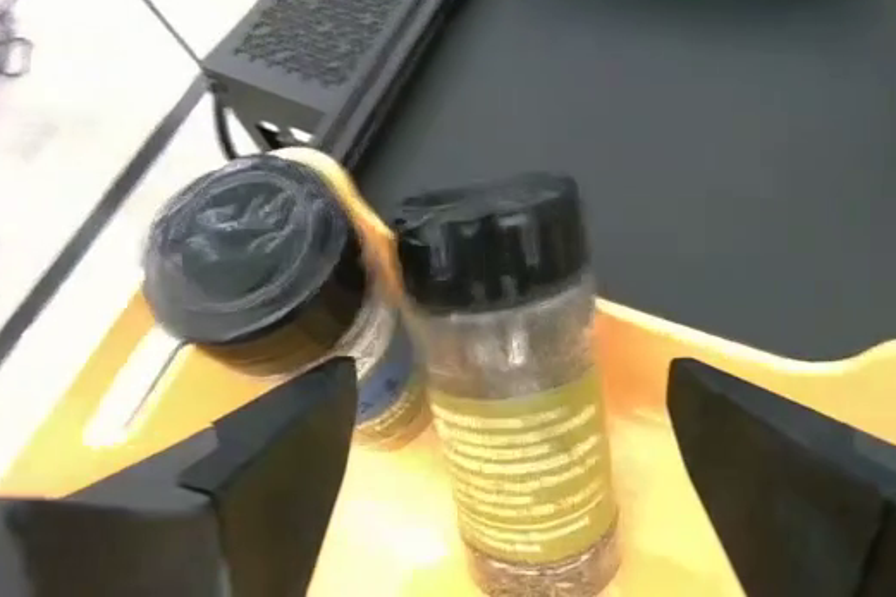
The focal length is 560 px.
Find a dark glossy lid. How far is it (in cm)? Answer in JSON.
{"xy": [489, 236], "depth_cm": 11.3}
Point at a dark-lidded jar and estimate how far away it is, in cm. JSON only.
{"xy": [260, 293], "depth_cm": 10.8}
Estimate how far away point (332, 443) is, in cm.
9.1
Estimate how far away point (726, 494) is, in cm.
8.7
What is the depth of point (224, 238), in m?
0.112
